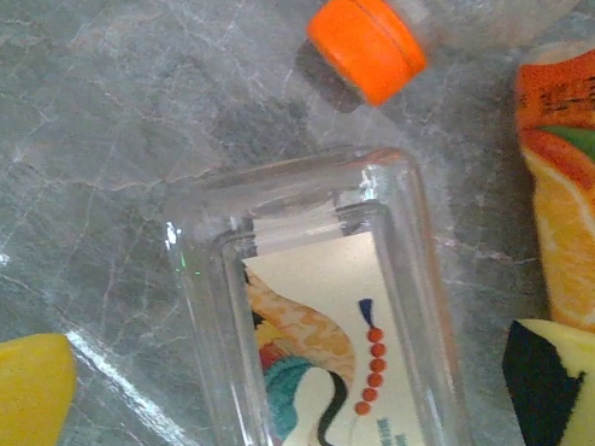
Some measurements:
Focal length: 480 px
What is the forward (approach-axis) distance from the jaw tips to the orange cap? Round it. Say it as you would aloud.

Five centimetres.

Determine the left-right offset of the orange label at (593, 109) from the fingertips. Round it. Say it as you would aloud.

Seven centimetres to the right.

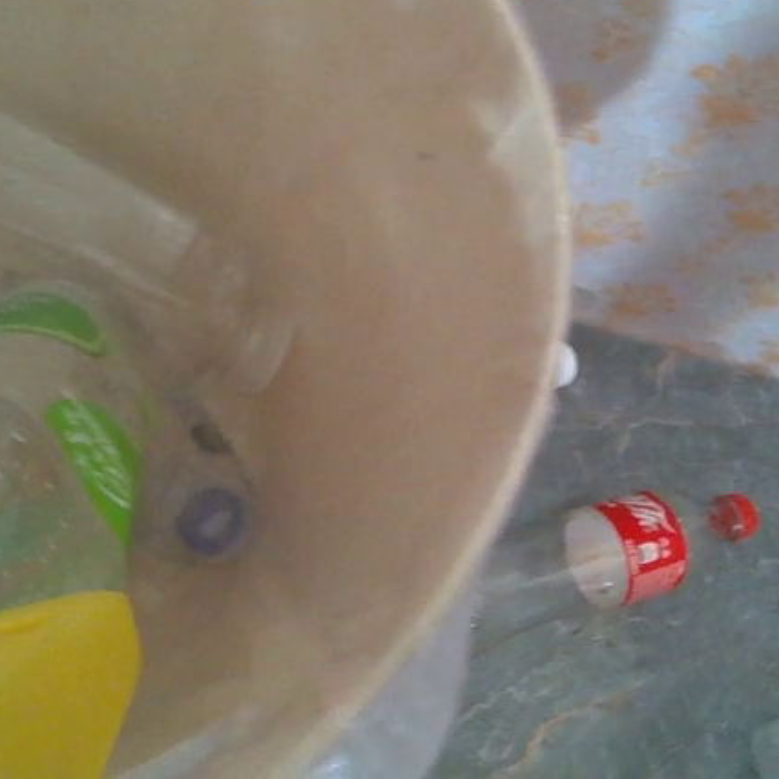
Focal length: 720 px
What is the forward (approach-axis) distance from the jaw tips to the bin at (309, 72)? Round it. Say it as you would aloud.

Eighteen centimetres.

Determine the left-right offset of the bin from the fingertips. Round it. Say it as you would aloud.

Six centimetres to the left.

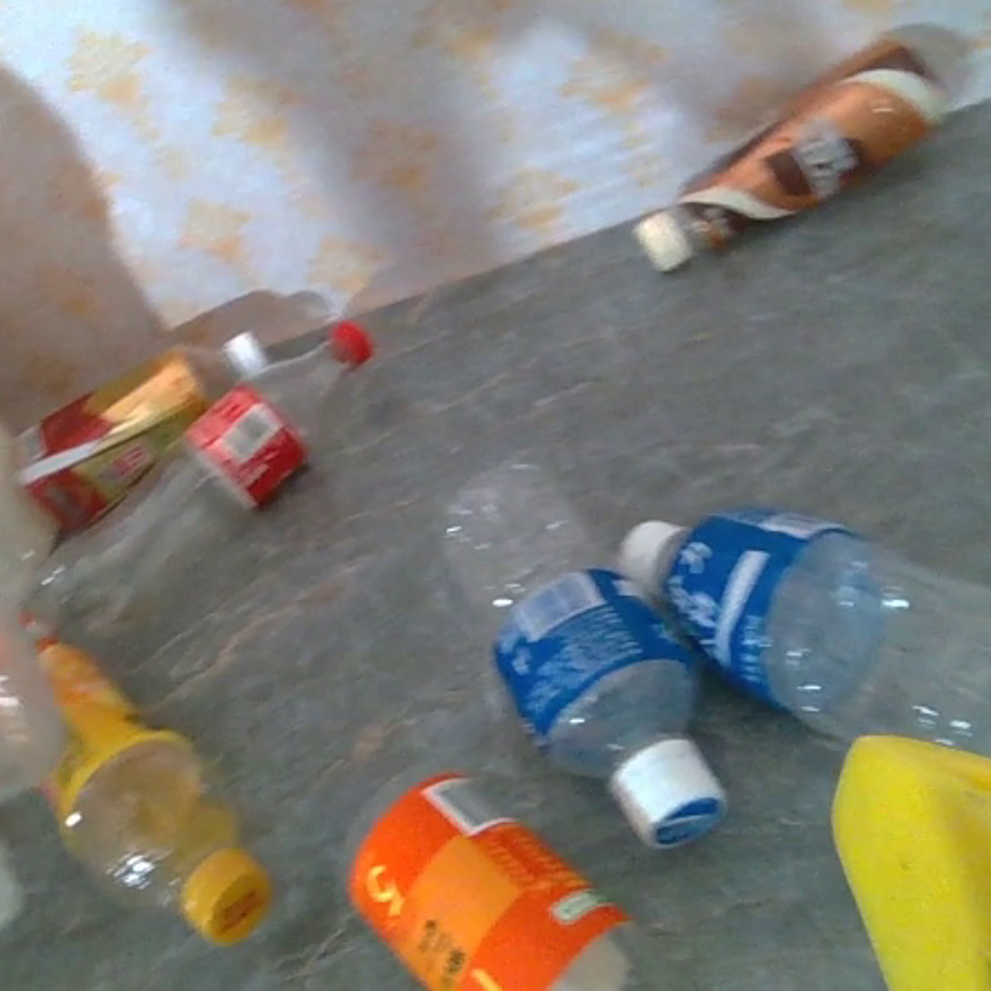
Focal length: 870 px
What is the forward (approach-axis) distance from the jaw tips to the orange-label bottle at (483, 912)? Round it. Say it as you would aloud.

Ten centimetres.

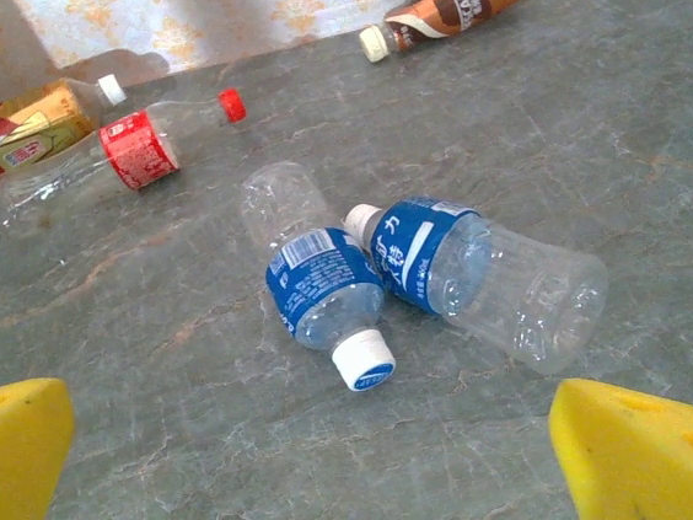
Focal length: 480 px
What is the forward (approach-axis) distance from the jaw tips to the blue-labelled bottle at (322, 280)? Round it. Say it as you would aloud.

Sixteen centimetres.

